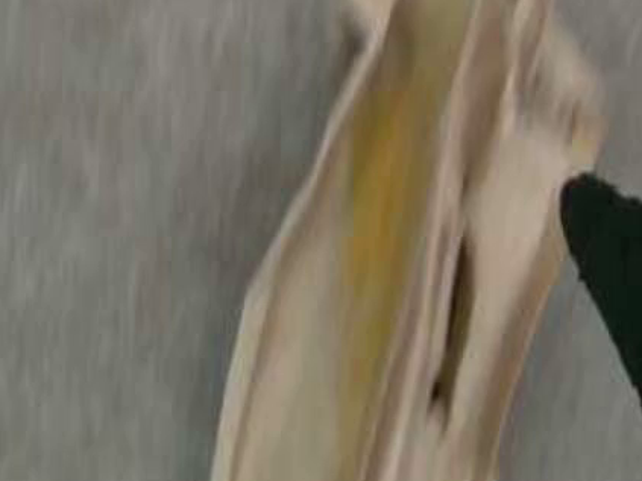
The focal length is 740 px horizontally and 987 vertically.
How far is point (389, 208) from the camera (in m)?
0.194
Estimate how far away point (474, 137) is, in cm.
18.6
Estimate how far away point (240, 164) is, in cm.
24.7
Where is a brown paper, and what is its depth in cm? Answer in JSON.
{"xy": [398, 293], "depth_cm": 18.8}
